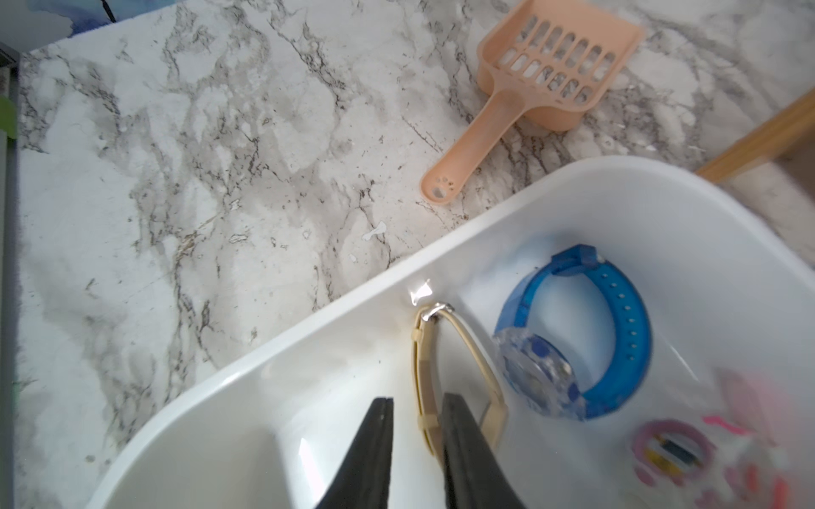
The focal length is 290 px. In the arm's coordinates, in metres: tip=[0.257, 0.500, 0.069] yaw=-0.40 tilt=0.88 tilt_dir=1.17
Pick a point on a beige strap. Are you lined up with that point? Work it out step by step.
Beige strap: at (426, 397)
Going straight down, the gripper lands at: (409, 406)
Offset right in the picture ~ 0.008 m
Offset up in the picture ~ 0.004 m
Picture right, in the arm's axes = (cos(yaw), sin(yaw)) = (cos(-0.40), sin(-0.40)) = (0.921, -0.389)
Picture up, in the arm's axes = (-sin(yaw), cos(yaw)) = (0.389, 0.921)
Move = offset right * picture right + offset up * picture up = 0.008 * (0.921, -0.389) + 0.004 * (0.389, 0.921) = (0.009, 0.001) m
New position = tip + move = (0.257, 0.500) + (0.009, 0.001) = (0.266, 0.501) m
Length of the move = sqrt(0.009**2 + 0.001**2) = 0.009 m
Lined up (within 0.02 m)? 0.009 < 0.02, so yes
